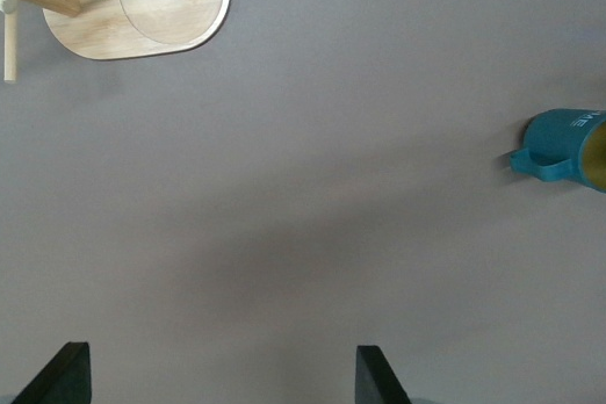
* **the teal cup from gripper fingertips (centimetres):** 44.5
